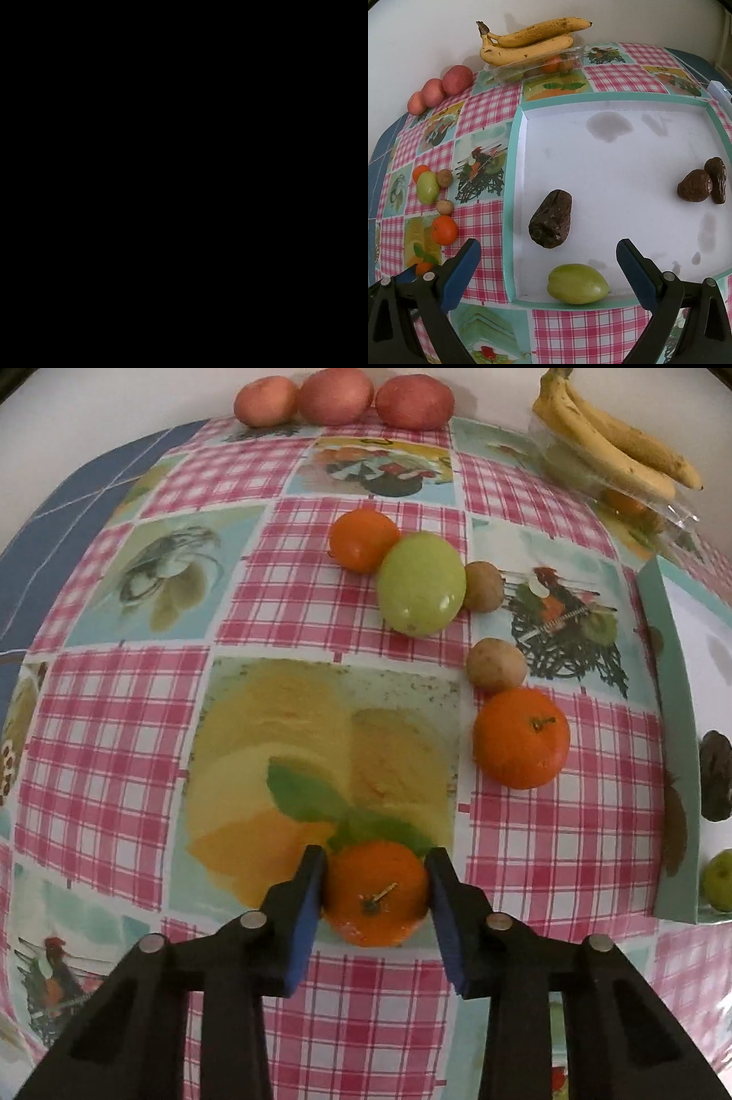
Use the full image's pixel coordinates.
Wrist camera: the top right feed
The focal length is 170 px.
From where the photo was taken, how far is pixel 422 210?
23.0cm

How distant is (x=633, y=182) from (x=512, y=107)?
213mm

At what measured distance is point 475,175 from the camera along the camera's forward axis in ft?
0.752

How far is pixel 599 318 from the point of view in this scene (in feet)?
0.425

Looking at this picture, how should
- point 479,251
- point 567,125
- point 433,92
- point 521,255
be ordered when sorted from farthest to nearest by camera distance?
1. point 433,92
2. point 567,125
3. point 521,255
4. point 479,251

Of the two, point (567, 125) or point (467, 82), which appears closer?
point (567, 125)

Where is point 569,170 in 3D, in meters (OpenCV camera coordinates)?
(0.022, -0.014, 0.195)

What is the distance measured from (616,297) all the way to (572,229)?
88mm

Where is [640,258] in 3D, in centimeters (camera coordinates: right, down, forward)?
(5.1, 4.2, 8.0)

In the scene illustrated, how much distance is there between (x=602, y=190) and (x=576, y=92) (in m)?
0.165

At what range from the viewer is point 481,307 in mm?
154

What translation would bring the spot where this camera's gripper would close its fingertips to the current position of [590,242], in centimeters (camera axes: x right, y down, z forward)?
(4.1, 1.6, 3.5)

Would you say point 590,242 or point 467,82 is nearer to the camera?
point 590,242

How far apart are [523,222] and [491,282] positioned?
0.083 m

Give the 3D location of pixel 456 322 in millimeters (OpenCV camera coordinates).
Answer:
(-127, 187, 147)

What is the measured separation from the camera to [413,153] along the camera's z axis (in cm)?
29.5

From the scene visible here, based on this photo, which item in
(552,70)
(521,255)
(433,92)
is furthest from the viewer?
(433,92)

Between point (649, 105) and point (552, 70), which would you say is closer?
point (649, 105)

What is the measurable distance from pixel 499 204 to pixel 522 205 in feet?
0.107

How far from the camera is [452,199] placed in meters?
0.223

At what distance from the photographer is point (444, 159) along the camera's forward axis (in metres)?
0.259

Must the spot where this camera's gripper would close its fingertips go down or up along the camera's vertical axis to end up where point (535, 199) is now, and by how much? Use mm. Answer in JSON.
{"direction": "up", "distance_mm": 24}

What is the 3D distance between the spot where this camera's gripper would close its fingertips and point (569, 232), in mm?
48

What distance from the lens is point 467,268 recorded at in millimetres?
81

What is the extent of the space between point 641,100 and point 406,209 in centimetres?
43.6

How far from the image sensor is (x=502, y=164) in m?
0.225

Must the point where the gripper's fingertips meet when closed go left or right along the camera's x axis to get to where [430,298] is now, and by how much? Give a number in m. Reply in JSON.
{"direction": "left", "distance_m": 0.049}
